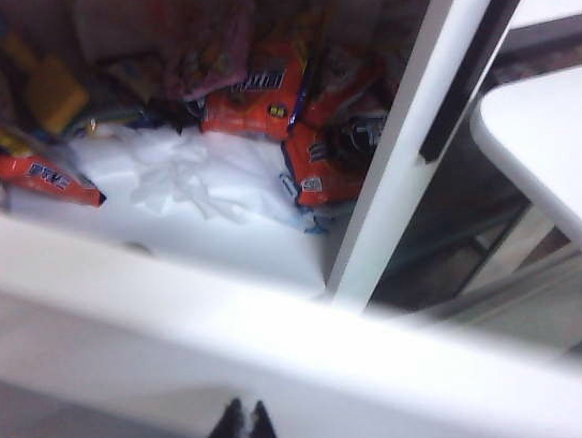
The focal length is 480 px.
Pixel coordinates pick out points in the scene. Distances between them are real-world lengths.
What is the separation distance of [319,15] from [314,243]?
1.101 ft

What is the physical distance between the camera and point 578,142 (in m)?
0.347

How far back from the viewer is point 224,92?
735mm

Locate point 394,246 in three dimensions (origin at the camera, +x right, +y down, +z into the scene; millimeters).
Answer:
(118, 31, 552)

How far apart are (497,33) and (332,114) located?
384mm

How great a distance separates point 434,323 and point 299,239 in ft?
0.759

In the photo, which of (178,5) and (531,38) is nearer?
(531,38)

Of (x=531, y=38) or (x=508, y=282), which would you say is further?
(x=508, y=282)

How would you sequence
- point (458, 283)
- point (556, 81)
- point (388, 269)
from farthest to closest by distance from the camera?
point (458, 283)
point (388, 269)
point (556, 81)

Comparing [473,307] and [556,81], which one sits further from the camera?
[473,307]

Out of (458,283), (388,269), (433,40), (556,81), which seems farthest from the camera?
(458,283)

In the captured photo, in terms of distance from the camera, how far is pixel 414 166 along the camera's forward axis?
0.430 m

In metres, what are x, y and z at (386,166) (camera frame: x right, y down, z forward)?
(0.080, -0.044, 0.410)

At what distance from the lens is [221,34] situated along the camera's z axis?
731 millimetres

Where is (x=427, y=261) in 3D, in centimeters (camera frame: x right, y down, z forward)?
(19.6, 6.1, 70.0)

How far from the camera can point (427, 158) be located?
16.32 inches

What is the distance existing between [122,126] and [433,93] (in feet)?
1.572

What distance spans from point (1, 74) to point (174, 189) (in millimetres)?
273

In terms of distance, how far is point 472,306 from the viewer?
723 mm

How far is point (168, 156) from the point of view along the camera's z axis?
27.32 inches

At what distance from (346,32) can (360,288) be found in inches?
16.28

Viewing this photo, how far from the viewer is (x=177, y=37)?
80.0 cm

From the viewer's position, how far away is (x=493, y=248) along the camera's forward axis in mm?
761
